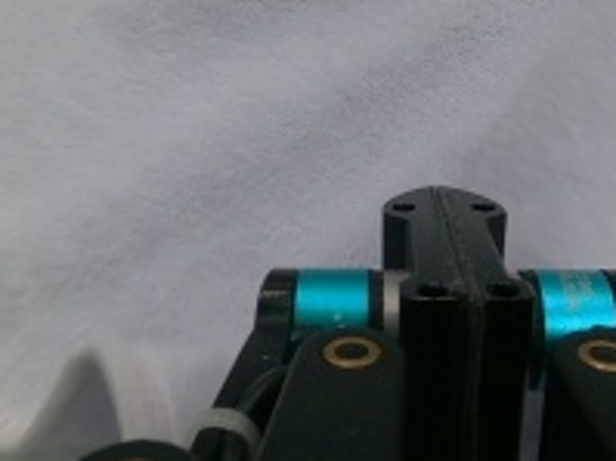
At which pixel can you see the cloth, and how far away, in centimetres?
column 335, row 29, 17.5cm
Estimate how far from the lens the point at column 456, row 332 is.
8.0cm.
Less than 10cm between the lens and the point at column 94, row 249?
No.
